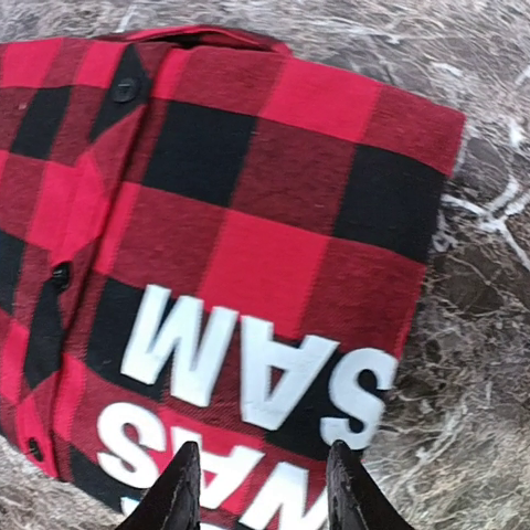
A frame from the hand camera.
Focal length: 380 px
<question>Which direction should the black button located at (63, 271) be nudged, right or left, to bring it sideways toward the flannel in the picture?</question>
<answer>right</answer>
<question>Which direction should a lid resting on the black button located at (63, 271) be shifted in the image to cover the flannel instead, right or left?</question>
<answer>right</answer>
